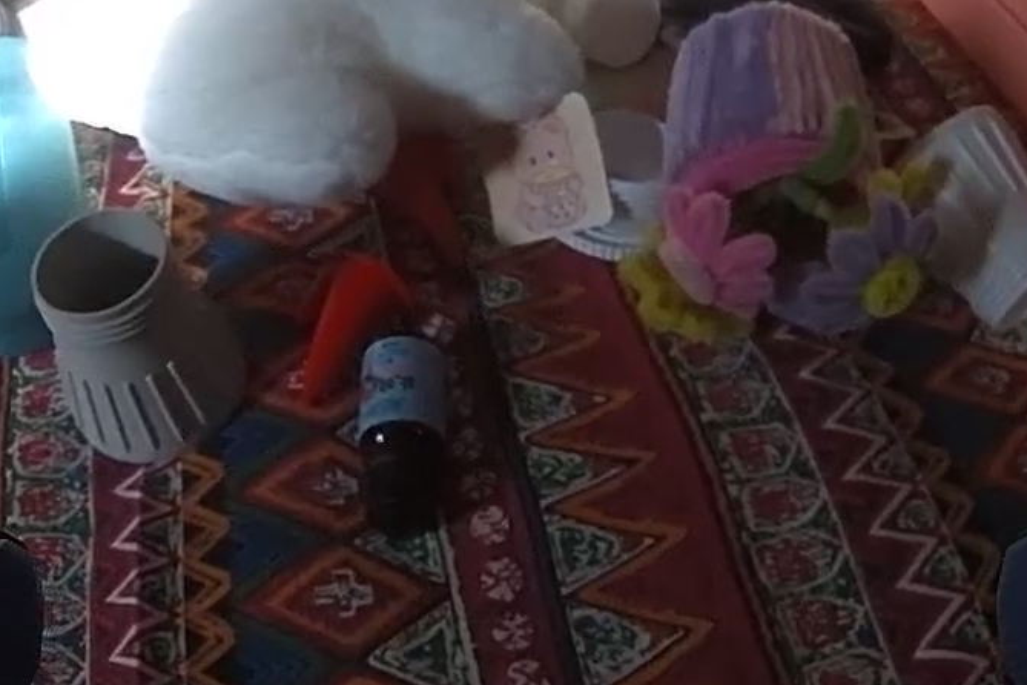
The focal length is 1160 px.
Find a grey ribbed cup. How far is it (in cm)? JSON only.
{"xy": [134, 327], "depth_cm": 29.3}
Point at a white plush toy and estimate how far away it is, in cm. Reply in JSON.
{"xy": [295, 43], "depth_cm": 35.1}
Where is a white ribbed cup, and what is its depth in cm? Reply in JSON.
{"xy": [997, 220], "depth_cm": 34.1}
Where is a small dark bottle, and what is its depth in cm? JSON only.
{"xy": [402, 420], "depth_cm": 30.3}
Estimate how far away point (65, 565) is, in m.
0.288
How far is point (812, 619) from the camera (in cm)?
27.7
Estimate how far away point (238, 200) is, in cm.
35.4
